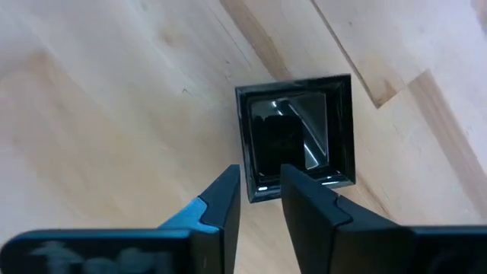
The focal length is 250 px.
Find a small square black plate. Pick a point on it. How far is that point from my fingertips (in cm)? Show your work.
Where the fingertips would meet: pixel (266, 178), depth ≈ 10.9 cm
Small square black plate: pixel (294, 113), depth ≈ 14.4 cm
Forward = object depth - fingertip depth = 14.4 - 10.9 = 3.5 cm
Right of the fingertips ≈ 2.0 cm
Down from the fingertips ≈ -3.2 cm
Total distance = sqrt(forward^2 + right^2 + down^2) = sqrt(3.5^2 + 2.0^2 + (-3.2)^2) = 5.1 cm
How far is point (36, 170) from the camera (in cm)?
13.4
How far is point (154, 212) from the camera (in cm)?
14.7
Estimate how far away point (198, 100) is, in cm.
14.1
